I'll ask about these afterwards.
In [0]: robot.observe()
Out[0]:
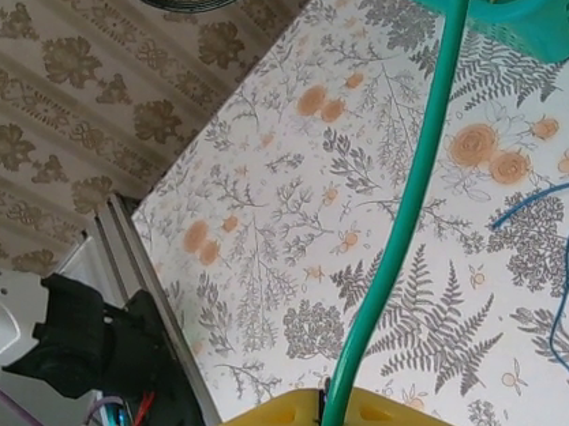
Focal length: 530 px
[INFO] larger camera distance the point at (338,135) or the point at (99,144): point at (99,144)
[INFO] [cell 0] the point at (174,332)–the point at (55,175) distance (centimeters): 32.3
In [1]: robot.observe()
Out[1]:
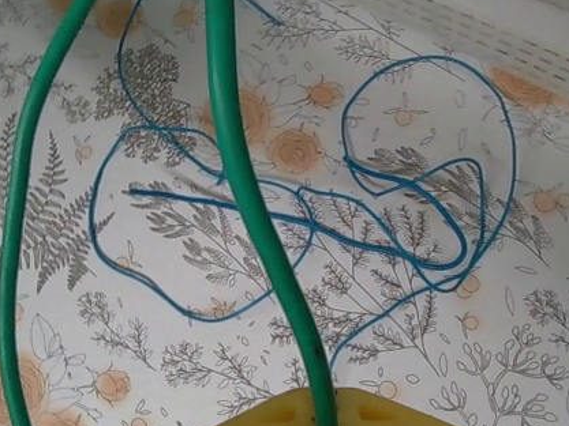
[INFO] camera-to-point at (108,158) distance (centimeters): 32.1
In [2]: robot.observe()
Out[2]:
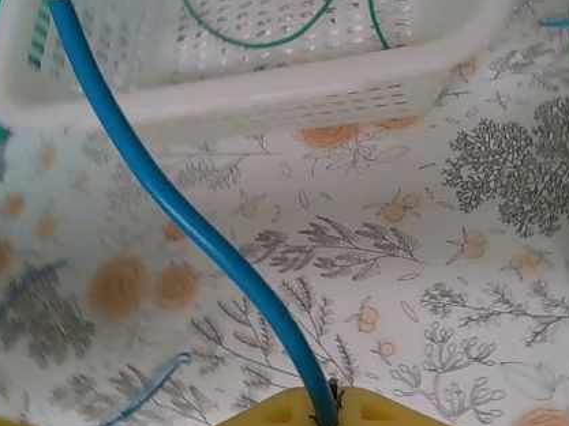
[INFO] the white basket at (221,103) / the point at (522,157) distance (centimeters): 16.9
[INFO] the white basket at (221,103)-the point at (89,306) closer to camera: white basket at (221,103)
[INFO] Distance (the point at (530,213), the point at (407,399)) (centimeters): 11.7
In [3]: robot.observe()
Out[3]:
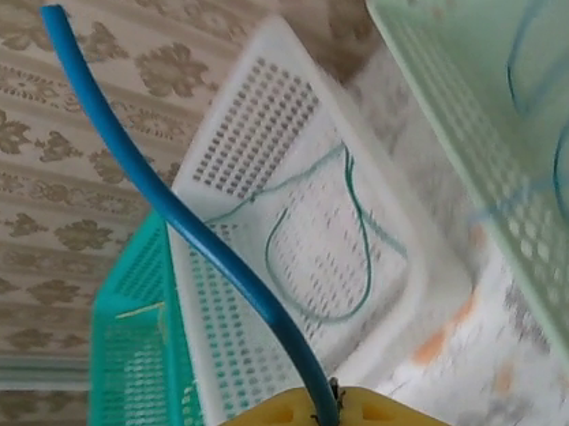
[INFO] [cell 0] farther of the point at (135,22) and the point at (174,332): point at (135,22)
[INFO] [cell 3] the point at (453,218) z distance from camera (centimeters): 40.5
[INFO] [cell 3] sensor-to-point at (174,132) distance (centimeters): 60.6
